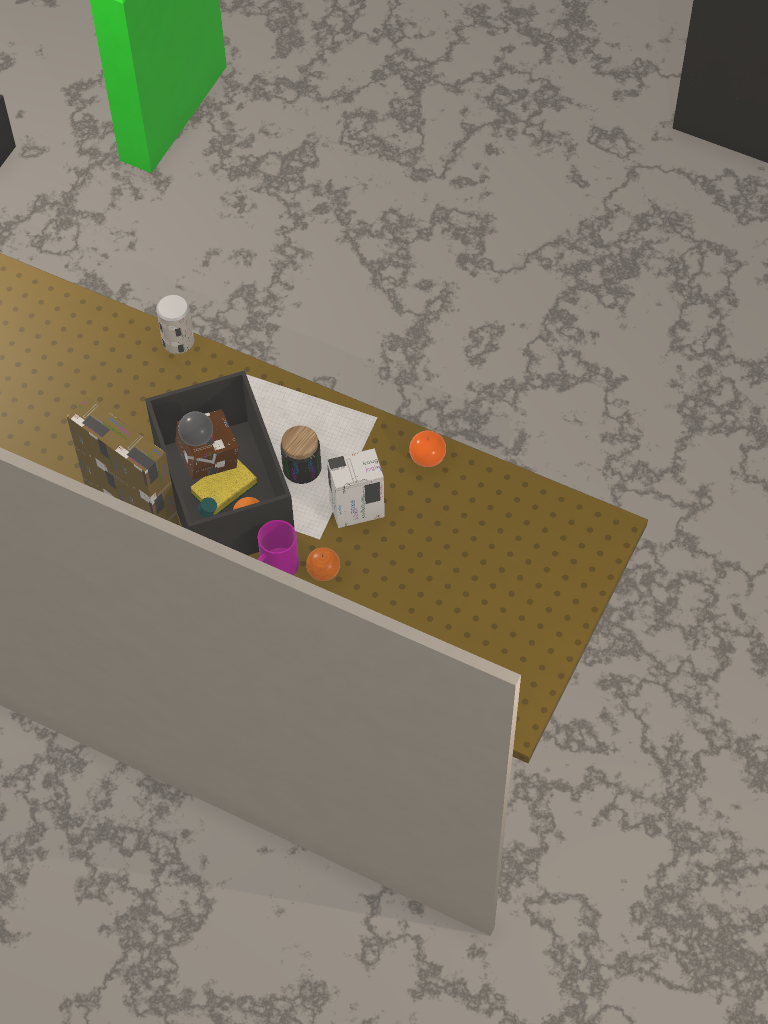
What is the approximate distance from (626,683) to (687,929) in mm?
564

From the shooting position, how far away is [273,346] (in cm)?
498.4

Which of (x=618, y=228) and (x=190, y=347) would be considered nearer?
(x=190, y=347)

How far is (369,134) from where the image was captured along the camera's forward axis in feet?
17.431

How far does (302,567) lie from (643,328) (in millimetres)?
1395

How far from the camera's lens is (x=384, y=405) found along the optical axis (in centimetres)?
489.5

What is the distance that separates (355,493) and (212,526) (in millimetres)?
281

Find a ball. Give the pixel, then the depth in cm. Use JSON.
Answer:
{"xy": [195, 428], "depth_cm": 393.5}

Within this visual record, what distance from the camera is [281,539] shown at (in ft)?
13.036

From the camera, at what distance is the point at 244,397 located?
4073 mm

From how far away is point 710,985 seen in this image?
4.183 metres

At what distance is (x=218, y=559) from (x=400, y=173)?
2.141 meters

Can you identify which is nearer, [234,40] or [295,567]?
[295,567]

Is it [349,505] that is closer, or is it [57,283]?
[349,505]

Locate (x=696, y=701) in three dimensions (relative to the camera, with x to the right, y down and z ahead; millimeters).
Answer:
(679, 412, 4500)

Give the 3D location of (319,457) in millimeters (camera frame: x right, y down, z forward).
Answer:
(-126, -106, 4036)

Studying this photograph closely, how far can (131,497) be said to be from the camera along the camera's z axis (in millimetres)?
3905

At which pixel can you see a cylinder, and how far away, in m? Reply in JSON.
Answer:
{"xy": [207, 507], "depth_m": 3.984}

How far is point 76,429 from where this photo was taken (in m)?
3.837
